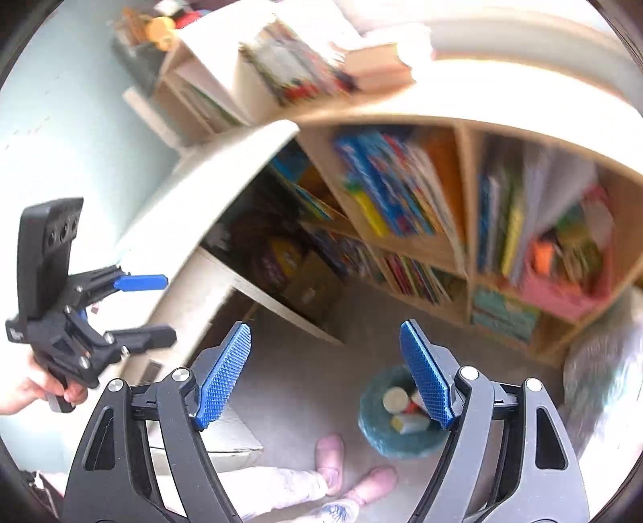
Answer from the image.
**Question:** Give me the range from the camera to the point at x=214, y=269.
A. 45.5 cm
B. 68.5 cm
**Answer:** A

**Question:** Tell me which of the point at x=202, y=205 and the bookshelf seen at x=462, y=241 sits nearer to the lens.
A. the point at x=202, y=205
B. the bookshelf seen at x=462, y=241
**Answer:** A

**Question:** What depth would a depth sensor at the camera report for the point at x=142, y=181?
A. 120.3 cm
B. 69.0 cm
**Answer:** B

**Question:** What's the camera depth reading for the point at x=429, y=172?
A. 31.1 cm
B. 149.4 cm
C. 68.2 cm
**Answer:** A

**Question:** Check whether the distance from the camera to the point at x=384, y=259 is below 150 cm.
A. Yes
B. No
**Answer:** A

**Question:** The point at x=513, y=237 and the point at x=445, y=321: which of them is farther from the lens?
A. the point at x=513, y=237
B. the point at x=445, y=321
**Answer:** B

**Question:** How far is the bookshelf seen at x=462, y=241 away from the point at x=202, y=205?
A. 168.4 cm
B. 42.1 cm
C. 66.8 cm
D. 106.1 cm
**Answer:** B

